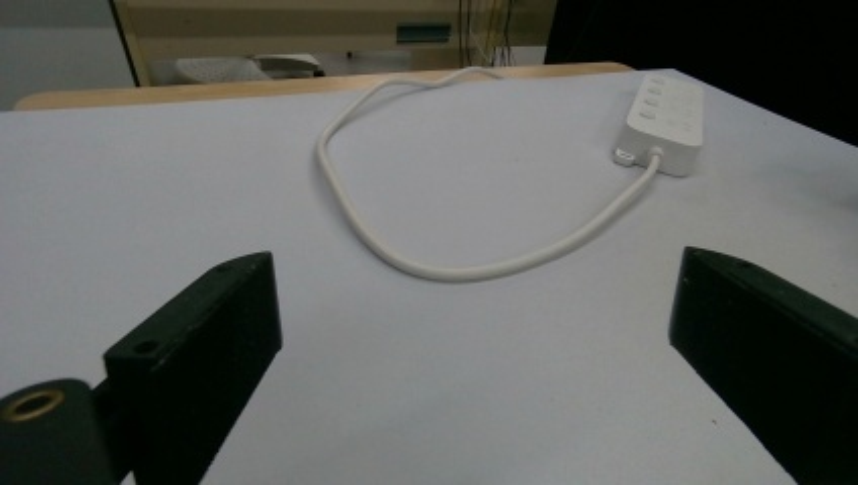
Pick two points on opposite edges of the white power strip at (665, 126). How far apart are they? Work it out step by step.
Real span: about 6.7 cm
Edges: (627, 114), (702, 139)
Apparent span = sqrt((702 - 627)^2 + (139 - 114)^2) = 79 px
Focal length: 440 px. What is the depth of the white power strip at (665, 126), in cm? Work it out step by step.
Distance from the camera = focal length * real span / apparent span = 440 * 6.7 / 79 = 37.3 cm
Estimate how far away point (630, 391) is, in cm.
21.2
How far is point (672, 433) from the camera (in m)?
0.20
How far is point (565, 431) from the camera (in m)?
0.19
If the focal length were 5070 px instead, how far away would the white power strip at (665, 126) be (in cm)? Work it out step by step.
Distance from the camera = focal length * real span / apparent span = 5070 * 6.7 / 79 = 430.0 cm
